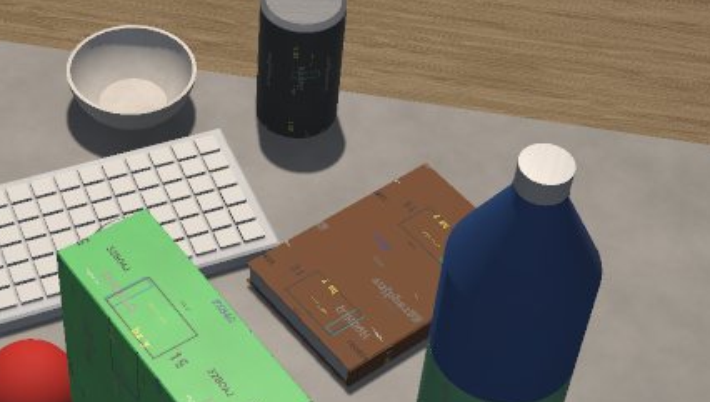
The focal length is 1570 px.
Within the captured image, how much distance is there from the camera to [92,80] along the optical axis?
4.165ft

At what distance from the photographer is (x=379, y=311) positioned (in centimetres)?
112.4

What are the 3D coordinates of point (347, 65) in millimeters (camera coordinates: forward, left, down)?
(2592, 12, -222)

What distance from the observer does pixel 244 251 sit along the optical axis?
115.9 centimetres

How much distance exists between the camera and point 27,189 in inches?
46.45

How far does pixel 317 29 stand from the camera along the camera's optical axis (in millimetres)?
1172

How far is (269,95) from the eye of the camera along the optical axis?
4.040ft

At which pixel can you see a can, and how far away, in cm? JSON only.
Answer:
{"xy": [300, 55], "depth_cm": 118.8}

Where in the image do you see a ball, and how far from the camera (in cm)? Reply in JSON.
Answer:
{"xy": [27, 389], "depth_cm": 100.6}

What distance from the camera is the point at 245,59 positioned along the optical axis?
2585 millimetres

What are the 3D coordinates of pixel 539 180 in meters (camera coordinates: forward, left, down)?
(0.818, -0.095, -0.010)

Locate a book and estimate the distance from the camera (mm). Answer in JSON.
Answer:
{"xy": [365, 274], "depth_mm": 1146}

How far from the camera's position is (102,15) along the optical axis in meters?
2.631

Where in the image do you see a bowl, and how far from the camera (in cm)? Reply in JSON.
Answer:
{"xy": [132, 75], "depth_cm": 128.7}
